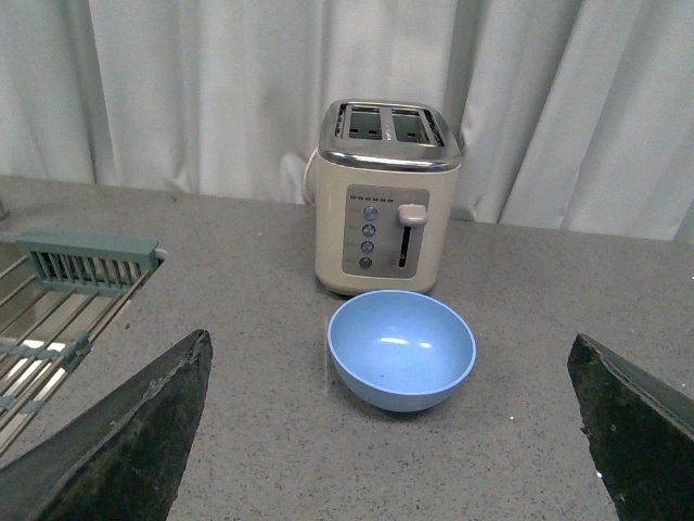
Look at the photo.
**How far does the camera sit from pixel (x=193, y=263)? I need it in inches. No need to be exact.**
~23 inches.

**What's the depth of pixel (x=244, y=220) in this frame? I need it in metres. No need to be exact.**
~0.69 metres.

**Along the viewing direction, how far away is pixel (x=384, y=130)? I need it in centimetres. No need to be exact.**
~49 centimetres.

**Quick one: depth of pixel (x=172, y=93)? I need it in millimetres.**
~672 millimetres.

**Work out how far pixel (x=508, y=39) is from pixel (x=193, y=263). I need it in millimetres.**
~506 millimetres.

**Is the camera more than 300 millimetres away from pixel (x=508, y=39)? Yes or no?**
Yes.

